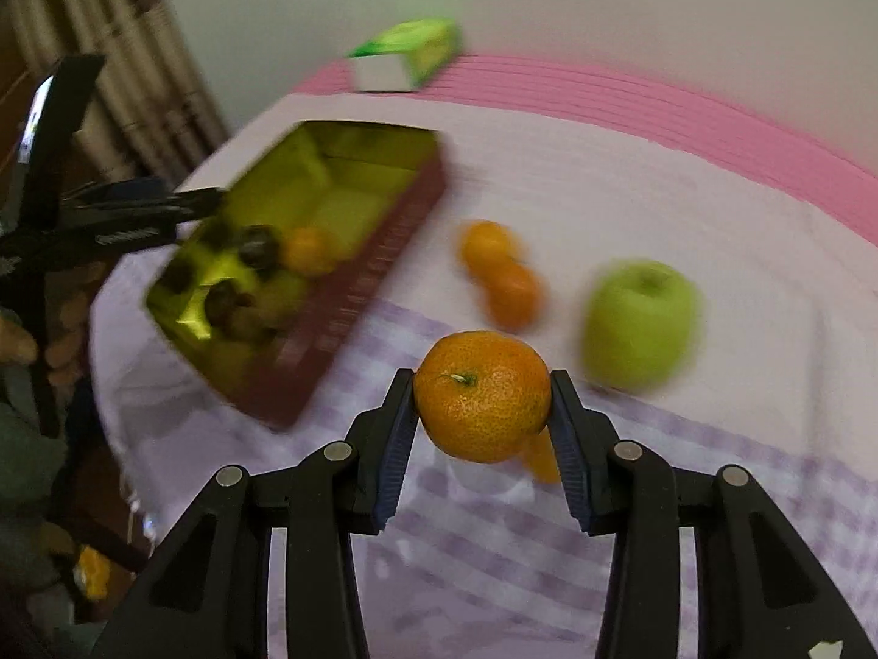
width of the small orange citrus near column 481, row 385?
40 mm
Range to the small orange citrus near column 481, row 385?
100 mm
I want to know how far the green pear is from the camera.
155 mm
